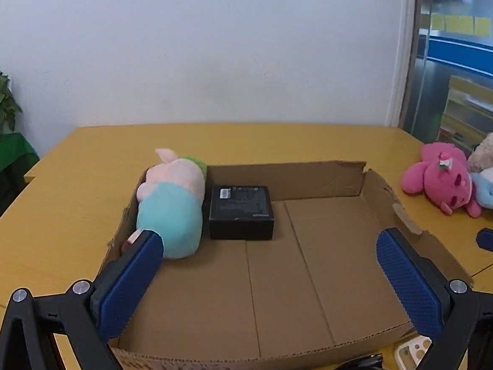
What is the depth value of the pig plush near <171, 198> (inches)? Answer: About 13.5 inches from the camera.
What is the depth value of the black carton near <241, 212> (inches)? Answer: About 16.0 inches from the camera.
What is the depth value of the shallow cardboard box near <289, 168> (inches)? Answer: About 20.2 inches from the camera.
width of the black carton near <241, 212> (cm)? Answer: That'd be about 10.6 centimeters.
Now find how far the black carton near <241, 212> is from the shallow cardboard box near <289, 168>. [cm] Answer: Roughly 15.0 centimeters in a straight line.
